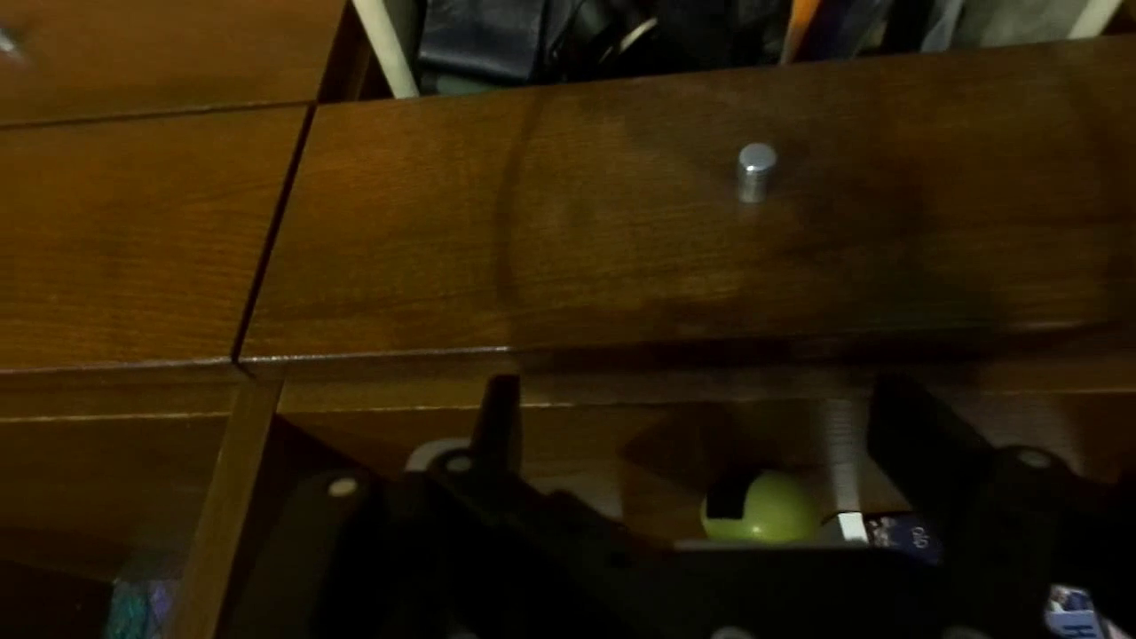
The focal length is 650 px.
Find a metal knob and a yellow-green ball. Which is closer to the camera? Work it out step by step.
Metal knob: pixel (759, 156), depth ≈ 21.1 cm
Yellow-green ball: pixel (778, 520), depth ≈ 25.4 cm
Depths: 21.1 < 25.4
Closer: metal knob
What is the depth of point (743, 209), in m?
0.22
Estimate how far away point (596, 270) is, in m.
0.22
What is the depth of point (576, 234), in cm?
22.6
